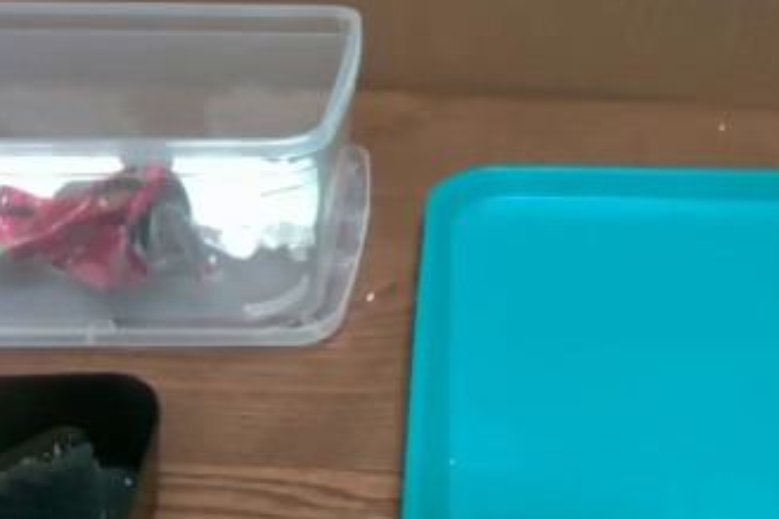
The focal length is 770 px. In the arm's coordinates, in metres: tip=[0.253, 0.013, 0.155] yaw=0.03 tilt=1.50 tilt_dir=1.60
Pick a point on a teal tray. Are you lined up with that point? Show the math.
Teal tray: at (692, 325)
Where the gripper would land, going straight down: below the image
Offset right in the image ≈ 0.113 m
Offset up in the image ≈ 0.227 m
Image right, in the arm's axes = (cos(yaw), sin(yaw)) = (cos(0.03), sin(0.03)) = (1.000, 0.030)
Image up, in the arm's axes = (-sin(yaw), cos(yaw)) = (-0.030, 1.000)
Move = offset right × image right + offset up × image up = 0.113 × (1.000, 0.030) + 0.227 × (-0.030, 1.000) = (0.106, 0.230) m
Target = tip + move = (0.253, 0.013) + (0.106, 0.230) = (0.359, 0.243) m
Distance to move = √(0.106² + 0.230²) = 0.253 m
Lined up (within 0.02 m)? 0.253 ≥ 0.02, so no
